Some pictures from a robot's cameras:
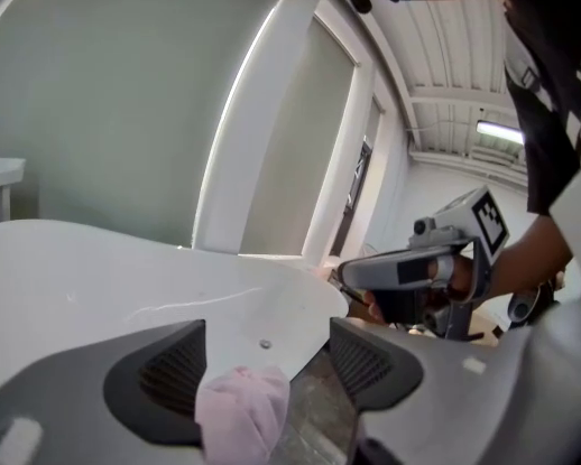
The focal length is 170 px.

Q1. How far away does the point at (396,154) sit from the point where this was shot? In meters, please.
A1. Around 2.18 meters.

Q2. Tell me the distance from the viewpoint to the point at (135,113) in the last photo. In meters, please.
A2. Around 0.47 meters.

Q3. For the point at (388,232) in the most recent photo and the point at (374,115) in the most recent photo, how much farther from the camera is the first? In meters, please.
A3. Around 0.98 meters.

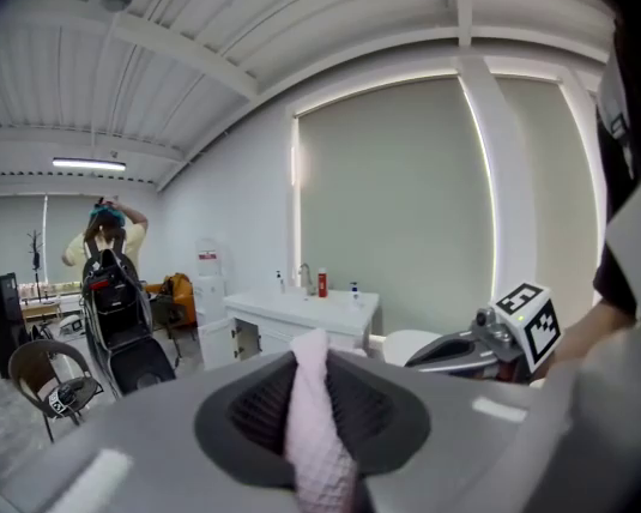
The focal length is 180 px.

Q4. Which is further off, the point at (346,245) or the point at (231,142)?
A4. The point at (231,142).

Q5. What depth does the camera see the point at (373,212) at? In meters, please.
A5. Around 1.34 meters.

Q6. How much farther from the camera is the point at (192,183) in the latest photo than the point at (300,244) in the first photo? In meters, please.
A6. 0.84 meters.

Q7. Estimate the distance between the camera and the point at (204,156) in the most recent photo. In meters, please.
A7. Around 2.22 meters.

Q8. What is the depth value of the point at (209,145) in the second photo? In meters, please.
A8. Around 2.16 meters.

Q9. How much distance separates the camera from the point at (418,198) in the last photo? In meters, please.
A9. Around 1.19 meters.

